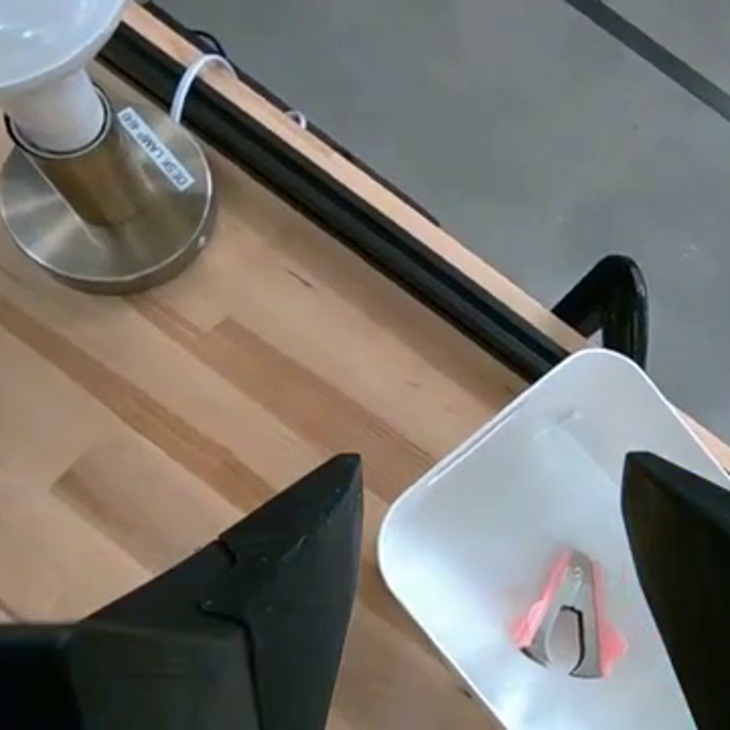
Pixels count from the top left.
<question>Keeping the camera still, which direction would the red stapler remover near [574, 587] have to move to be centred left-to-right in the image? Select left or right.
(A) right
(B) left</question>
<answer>B</answer>
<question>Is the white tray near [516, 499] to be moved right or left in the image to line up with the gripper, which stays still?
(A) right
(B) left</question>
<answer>B</answer>
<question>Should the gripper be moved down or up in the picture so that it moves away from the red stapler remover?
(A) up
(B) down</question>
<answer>A</answer>
